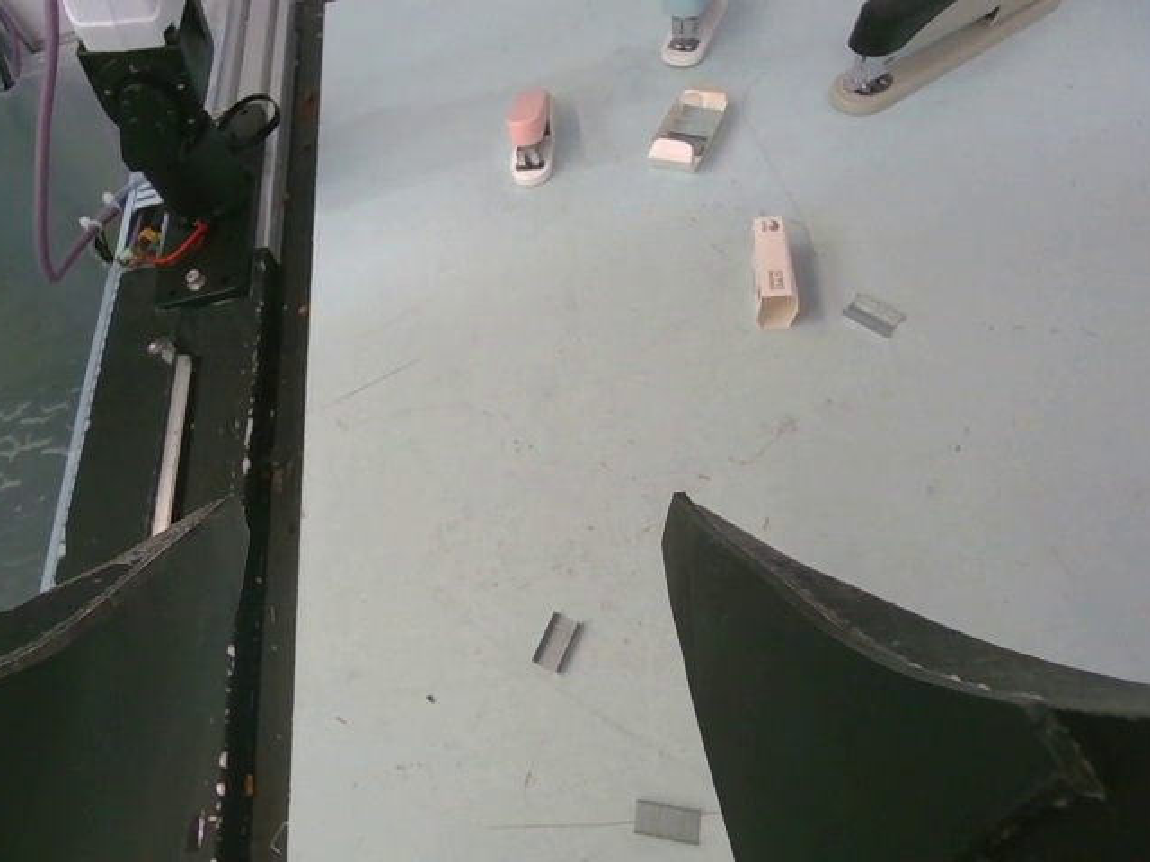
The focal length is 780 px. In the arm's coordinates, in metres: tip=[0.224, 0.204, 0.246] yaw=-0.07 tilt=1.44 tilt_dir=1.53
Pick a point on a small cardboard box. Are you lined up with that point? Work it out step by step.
Small cardboard box: pixel (775, 279)
Going straight down, the gripper lands at: (571, 733)
Error right in the image ≈ 0.125 m
Error up in the image ≈ 0.215 m
Image right, in the arm's axes = (cos(yaw), sin(yaw)) = (cos(-0.07), sin(-0.07)) = (0.998, -0.070)
Image up, in the arm's axes = (-sin(yaw), cos(yaw)) = (0.070, 0.998)
Move = error right × image right + error up × image up = 0.125 × (0.998, -0.070) + 0.215 × (0.070, 0.998) = (0.140, 0.206) m
Target = tip + move = (0.224, 0.204) + (0.140, 0.206) = (0.364, 0.410) m
Length of the move = √(0.140² + 0.206²) = 0.249 m
Lined up (within 0.02 m)? 0.249 ≥ 0.02, so no
